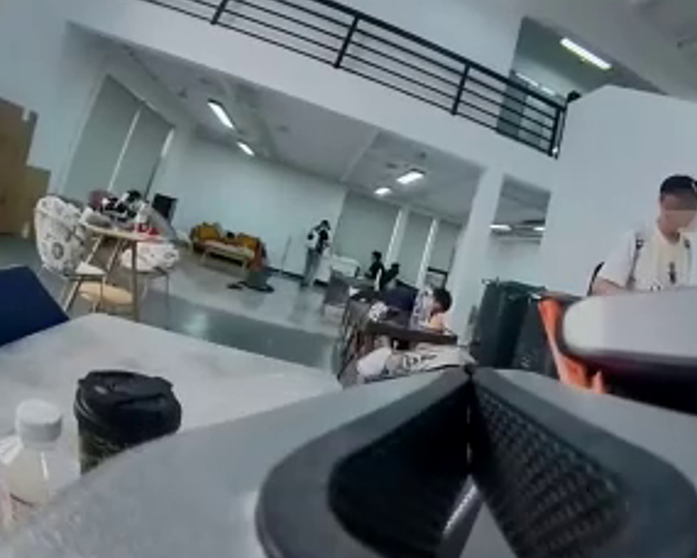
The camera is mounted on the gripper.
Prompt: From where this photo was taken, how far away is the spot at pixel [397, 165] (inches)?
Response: About 210.2 in from the camera.

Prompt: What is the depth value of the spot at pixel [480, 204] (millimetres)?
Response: Close to 4105 mm.

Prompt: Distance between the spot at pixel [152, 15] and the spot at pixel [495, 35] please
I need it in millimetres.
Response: Just about 4245 mm.

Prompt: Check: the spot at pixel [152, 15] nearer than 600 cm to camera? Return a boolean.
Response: True

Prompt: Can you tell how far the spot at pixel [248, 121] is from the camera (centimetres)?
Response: Approximately 603.2 cm.

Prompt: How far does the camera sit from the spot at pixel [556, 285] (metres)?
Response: 3.727 m or so.

